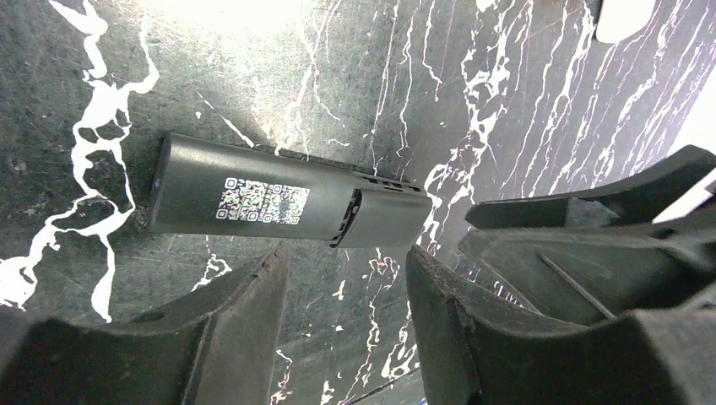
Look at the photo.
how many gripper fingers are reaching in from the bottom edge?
there are two gripper fingers at the bottom edge.
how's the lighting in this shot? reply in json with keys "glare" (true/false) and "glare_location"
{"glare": true, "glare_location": "top left part of the surface"}
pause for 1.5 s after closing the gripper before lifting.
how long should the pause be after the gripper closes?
1.5 s
When you look at this picture and think about how far things are from the camera, which would you say is nearer, the spot at pixel column 256, row 115 or the spot at pixel column 457, row 271?
the spot at pixel column 256, row 115
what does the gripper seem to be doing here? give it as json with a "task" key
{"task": "reaching for or handling a dark object on the marbled surface"}
Give the depth of the spot at pixel column 359, row 222 relative to the camera.
0.198m
Distance of the spot at column 287, row 202 from the lens?
0.165m
Judging from the image, how far is the spot at column 287, row 202 from the spot at pixel column 433, row 39?
0.117m
